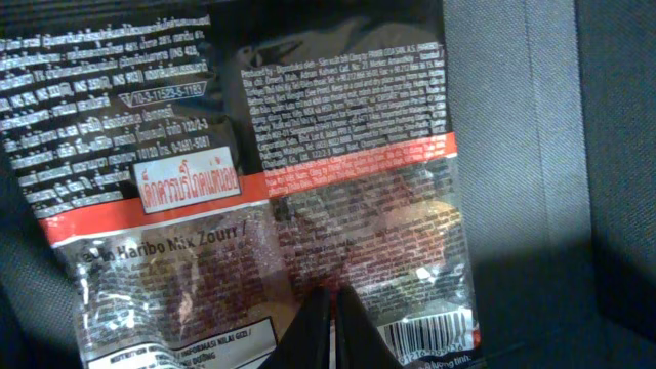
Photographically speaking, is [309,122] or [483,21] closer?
[309,122]

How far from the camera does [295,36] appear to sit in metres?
0.085

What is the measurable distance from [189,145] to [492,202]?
10.3 centimetres

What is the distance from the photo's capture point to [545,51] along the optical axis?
4.55 inches

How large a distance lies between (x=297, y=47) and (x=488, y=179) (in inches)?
3.17

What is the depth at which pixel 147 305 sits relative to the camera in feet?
0.268

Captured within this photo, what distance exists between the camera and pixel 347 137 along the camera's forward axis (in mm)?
92

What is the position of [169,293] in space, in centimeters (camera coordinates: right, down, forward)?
(-4.0, 2.7, 8.3)

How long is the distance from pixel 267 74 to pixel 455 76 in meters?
0.064

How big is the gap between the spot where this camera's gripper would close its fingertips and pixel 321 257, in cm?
1.4

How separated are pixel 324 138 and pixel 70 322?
81 mm

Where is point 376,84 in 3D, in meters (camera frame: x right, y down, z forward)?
(0.013, -0.028, 0.093)

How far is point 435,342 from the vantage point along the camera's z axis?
0.345 feet

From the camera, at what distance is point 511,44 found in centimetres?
11.3

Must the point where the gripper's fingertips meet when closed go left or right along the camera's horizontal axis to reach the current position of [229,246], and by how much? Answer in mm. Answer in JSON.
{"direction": "left", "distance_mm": 25}

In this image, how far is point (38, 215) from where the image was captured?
7.5 centimetres

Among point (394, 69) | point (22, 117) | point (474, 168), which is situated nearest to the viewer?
point (22, 117)

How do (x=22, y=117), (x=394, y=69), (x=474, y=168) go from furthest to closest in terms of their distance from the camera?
(x=474, y=168)
(x=394, y=69)
(x=22, y=117)

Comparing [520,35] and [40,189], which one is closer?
[40,189]

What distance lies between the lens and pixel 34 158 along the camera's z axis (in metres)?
0.074

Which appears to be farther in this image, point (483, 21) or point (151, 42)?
point (483, 21)

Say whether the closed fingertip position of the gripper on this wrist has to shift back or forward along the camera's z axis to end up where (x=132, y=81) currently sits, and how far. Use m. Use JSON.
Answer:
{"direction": "back", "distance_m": 0.019}

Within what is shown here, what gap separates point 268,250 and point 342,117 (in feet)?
0.134

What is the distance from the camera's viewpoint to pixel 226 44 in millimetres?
81

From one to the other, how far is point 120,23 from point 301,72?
43 millimetres

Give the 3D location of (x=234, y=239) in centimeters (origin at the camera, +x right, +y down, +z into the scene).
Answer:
(-2.5, 1.4, 8.6)

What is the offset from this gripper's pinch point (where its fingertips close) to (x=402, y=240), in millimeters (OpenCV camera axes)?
(22, -17, 4)
